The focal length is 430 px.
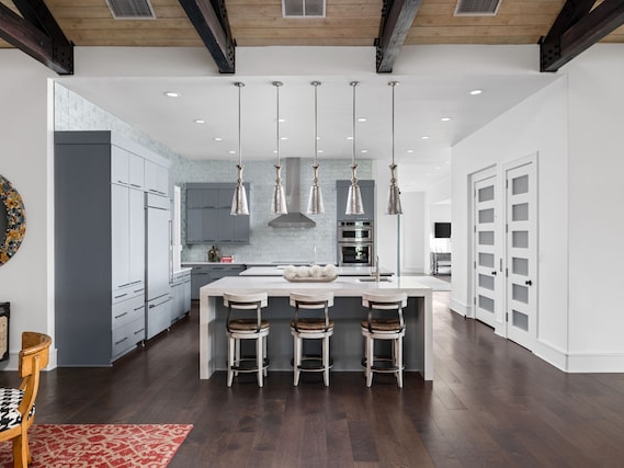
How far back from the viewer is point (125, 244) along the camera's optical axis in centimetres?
521

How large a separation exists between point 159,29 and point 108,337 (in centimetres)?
337

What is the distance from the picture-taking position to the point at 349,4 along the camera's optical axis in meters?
4.19

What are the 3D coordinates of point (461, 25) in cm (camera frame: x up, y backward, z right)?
(211, -441, 151)

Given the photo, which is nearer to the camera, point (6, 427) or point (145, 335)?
point (6, 427)

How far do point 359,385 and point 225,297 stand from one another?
1.55 meters

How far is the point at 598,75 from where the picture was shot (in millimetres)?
4621

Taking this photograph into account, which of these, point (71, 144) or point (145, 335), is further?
point (145, 335)

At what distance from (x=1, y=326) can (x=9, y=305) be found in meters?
0.23

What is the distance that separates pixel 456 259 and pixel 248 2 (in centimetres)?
584

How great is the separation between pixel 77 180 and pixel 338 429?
12.6 feet

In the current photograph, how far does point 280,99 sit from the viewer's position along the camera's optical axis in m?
5.41

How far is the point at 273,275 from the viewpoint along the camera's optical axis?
5.83 m

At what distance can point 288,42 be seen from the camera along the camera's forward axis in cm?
461

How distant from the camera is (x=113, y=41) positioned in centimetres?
461

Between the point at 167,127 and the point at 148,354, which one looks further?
the point at 167,127

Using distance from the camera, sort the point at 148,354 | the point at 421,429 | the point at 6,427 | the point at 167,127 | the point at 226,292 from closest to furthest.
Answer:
1. the point at 6,427
2. the point at 421,429
3. the point at 226,292
4. the point at 148,354
5. the point at 167,127

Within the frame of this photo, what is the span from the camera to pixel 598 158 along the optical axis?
15.1 ft

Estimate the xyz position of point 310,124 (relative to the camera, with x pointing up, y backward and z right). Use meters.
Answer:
(1.67, -6.63, -0.02)

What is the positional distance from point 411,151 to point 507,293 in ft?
12.2

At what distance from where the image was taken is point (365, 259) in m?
9.32

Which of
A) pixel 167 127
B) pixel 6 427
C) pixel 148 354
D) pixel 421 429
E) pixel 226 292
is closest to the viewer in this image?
pixel 6 427

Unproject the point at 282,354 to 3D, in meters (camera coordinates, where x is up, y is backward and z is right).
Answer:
(-1.30, -4.70, -0.32)
